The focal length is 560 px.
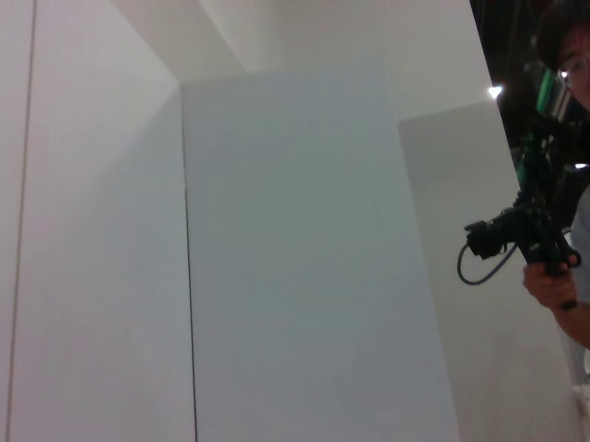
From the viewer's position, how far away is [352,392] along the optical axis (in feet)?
2.676

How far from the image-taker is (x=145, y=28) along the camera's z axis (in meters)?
1.086

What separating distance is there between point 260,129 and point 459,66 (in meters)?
1.427

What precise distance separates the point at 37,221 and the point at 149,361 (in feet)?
0.839

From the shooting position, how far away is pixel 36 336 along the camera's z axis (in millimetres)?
542

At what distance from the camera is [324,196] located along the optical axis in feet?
3.059

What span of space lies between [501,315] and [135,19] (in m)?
1.422

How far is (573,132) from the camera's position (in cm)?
132.1

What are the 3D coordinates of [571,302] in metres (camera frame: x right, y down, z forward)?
(0.438, 0.123, 0.881)

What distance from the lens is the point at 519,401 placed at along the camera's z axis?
173.4 cm

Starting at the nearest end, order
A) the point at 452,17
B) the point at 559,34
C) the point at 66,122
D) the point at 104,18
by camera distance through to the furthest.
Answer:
1. the point at 66,122
2. the point at 104,18
3. the point at 559,34
4. the point at 452,17

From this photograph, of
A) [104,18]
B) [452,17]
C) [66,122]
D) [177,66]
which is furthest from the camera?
[452,17]

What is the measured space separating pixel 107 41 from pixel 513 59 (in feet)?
15.888

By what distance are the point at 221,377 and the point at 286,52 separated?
181.9 cm

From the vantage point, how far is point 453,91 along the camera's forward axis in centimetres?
212.9

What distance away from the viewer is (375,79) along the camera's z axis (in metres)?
1.001

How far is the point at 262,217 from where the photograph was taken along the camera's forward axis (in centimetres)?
93.5

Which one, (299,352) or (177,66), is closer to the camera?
(299,352)

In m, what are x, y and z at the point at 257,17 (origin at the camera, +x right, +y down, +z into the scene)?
(-0.116, -0.769, 2.098)

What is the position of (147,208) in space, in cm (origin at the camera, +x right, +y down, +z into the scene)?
(-20.4, -2.2, 81.5)

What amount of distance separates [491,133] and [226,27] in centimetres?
102.1

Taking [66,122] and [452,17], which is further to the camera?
[452,17]

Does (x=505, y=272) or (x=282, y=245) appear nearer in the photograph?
(x=282, y=245)
